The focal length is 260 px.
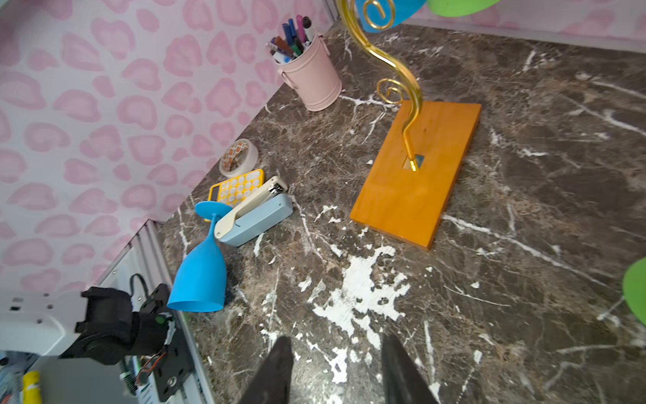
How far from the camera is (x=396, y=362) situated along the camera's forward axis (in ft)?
0.254

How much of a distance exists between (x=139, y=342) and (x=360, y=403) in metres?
0.365

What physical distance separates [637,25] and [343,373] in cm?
56.6

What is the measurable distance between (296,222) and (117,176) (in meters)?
0.461

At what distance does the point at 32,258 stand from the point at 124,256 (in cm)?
15.6

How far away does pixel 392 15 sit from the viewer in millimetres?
250

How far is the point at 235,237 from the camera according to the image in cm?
46.6

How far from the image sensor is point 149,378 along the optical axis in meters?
0.463

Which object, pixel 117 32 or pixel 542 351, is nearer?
pixel 542 351

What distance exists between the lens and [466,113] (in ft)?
1.192

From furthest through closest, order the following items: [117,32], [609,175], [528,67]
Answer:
[117,32] → [528,67] → [609,175]

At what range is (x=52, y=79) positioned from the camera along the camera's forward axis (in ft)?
1.594

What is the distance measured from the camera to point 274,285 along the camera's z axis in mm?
422

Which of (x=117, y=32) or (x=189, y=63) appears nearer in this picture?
(x=117, y=32)

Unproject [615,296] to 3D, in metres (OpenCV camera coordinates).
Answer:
(0.278, 0.084, 0.231)

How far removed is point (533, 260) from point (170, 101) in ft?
2.373

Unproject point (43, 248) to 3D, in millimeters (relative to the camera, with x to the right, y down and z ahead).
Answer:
(-611, 94, 588)

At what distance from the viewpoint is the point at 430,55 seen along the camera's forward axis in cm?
47.2

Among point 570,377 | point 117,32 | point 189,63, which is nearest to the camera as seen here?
point 570,377

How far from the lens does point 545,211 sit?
0.285m

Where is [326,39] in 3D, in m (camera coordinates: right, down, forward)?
(0.011, -0.390, 0.662)

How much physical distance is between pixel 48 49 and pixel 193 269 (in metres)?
0.442

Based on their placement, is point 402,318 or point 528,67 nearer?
point 402,318
